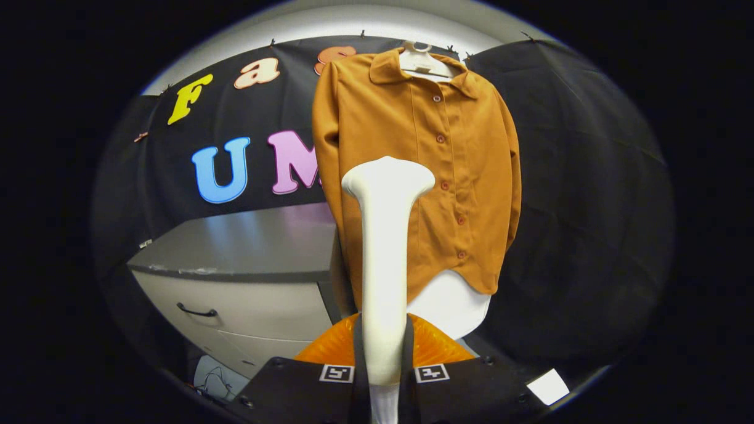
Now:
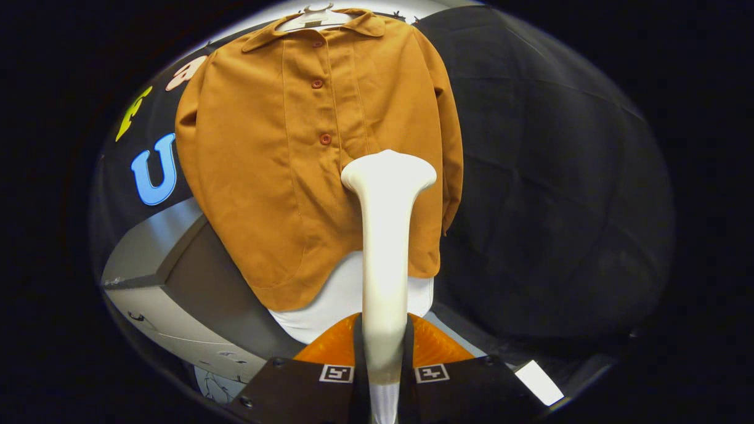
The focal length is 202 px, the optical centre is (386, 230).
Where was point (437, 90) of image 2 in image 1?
[511, 153]
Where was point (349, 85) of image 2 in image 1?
[461, 145]
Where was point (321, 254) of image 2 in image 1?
[424, 270]
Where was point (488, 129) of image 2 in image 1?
[534, 176]
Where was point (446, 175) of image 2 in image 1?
[511, 219]
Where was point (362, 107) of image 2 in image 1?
[468, 165]
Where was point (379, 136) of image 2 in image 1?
[476, 189]
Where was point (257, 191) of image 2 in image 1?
hidden
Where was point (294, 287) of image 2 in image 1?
hidden
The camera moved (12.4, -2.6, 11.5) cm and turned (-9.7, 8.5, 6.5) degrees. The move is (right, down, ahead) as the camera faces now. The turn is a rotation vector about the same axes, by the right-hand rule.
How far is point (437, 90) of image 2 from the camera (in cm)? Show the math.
Match in image 1: (511, 153)
Lens distortion: too large to triangulate
Estimated depth ≈ 24.8 cm
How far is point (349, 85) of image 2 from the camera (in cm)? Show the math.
Match in image 1: (461, 145)
Lens distortion: too large to triangulate
Estimated depth ≈ 20.7 cm
